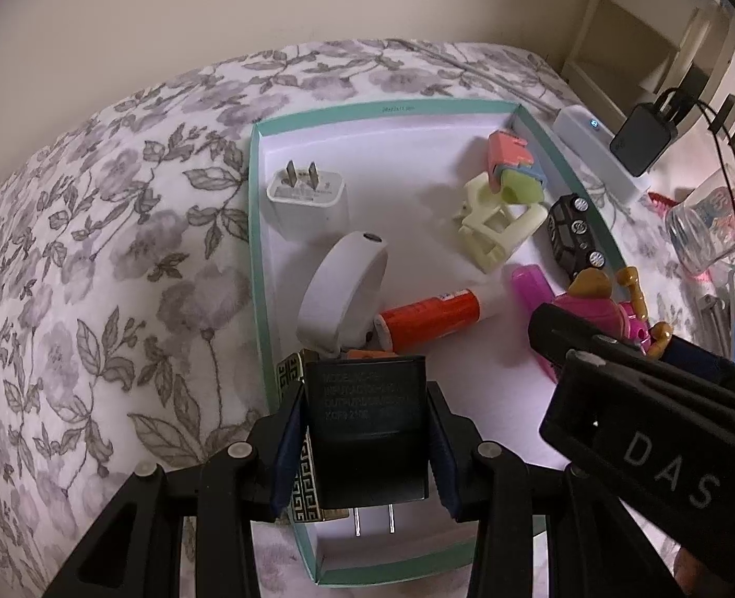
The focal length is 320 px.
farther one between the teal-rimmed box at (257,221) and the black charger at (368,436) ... The teal-rimmed box.
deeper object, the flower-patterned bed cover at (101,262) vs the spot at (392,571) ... The flower-patterned bed cover at (101,262).
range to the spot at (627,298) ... 117 mm.
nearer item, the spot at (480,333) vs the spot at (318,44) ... The spot at (480,333).
